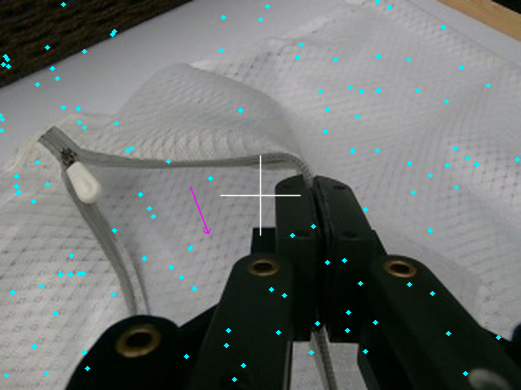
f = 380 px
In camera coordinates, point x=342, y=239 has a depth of 8 centimeters.
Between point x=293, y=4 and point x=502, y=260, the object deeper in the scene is point x=293, y=4.
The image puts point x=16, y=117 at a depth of 26 centimeters.
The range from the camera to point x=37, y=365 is 18 centimeters.
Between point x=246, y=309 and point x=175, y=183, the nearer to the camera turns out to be point x=246, y=309.
